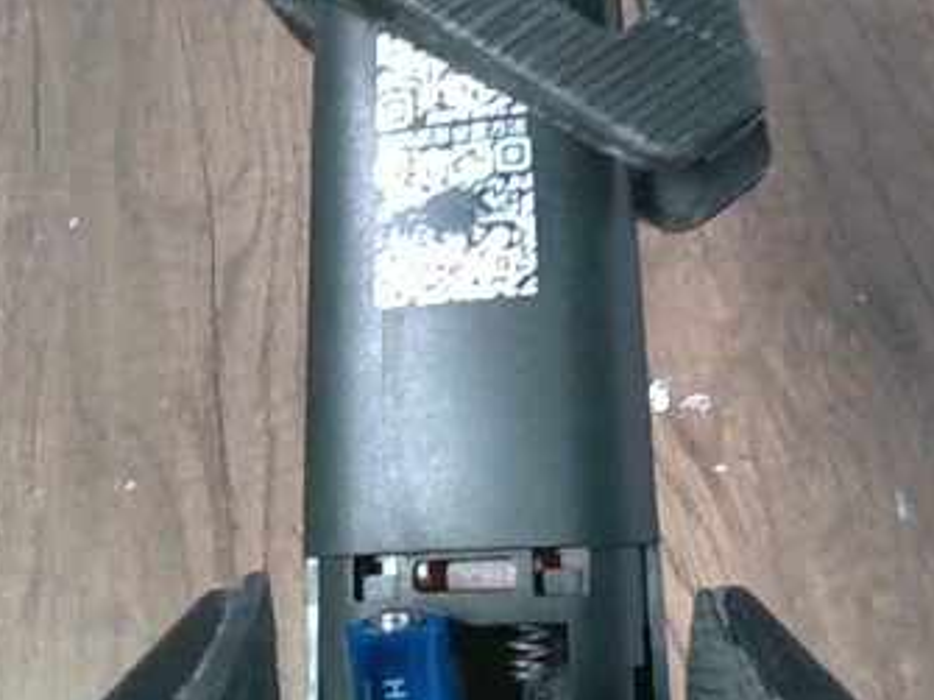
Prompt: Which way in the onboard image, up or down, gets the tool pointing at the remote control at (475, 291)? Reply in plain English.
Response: In my own camera frame, to point at the remote control at (475, 291) I have to go up.

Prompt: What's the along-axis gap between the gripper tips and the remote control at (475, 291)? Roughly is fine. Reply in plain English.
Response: Only counting the approach direction, the remote control at (475, 291) is forward of the fingertip plane by 4 cm.

